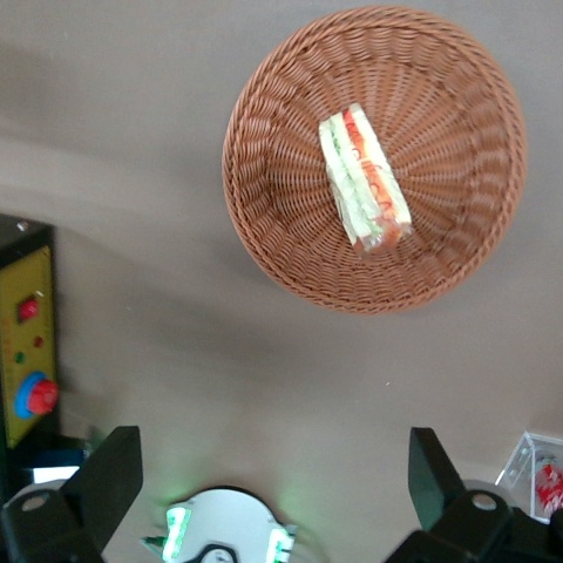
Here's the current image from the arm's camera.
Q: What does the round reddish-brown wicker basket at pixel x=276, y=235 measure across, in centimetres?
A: Approximately 28.8 centimetres.
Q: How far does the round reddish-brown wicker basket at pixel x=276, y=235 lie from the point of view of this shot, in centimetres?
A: Roughly 50.2 centimetres from the viewpoint.
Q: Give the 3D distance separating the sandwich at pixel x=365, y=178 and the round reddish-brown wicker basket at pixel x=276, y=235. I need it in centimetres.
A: Around 13.6 centimetres.
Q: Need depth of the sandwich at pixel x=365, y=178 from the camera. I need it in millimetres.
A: It's 406 millimetres away.
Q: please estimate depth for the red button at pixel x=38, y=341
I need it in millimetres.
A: Somewhere near 549 millimetres.
